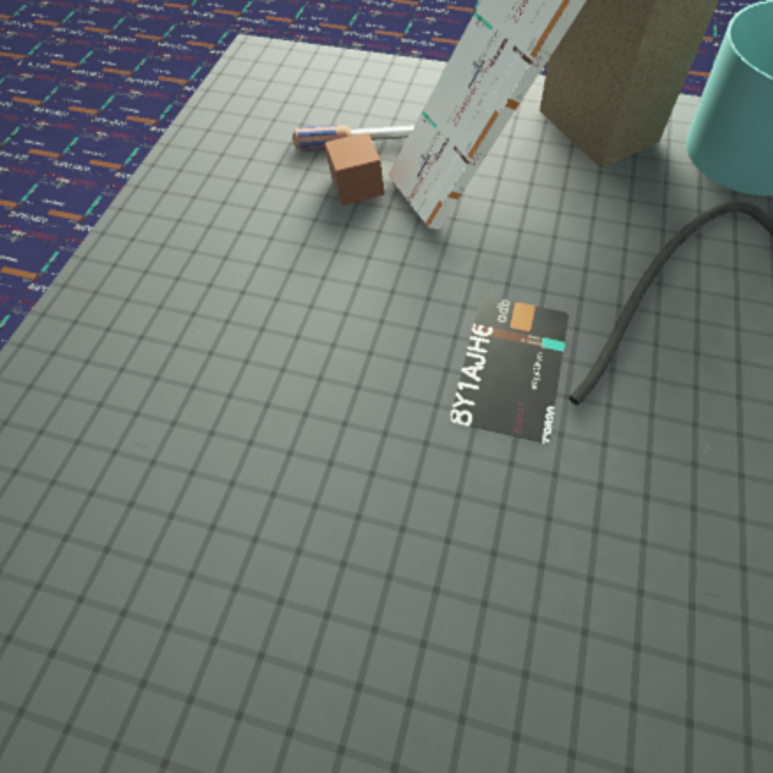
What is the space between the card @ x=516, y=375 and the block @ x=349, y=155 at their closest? 10.9 cm
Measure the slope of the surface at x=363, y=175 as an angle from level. 89°
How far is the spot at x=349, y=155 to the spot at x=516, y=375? 18.2 cm
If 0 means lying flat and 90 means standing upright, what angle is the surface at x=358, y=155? 2°
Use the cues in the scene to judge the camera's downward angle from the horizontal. 63°
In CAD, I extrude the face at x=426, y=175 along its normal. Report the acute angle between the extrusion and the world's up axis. 54°
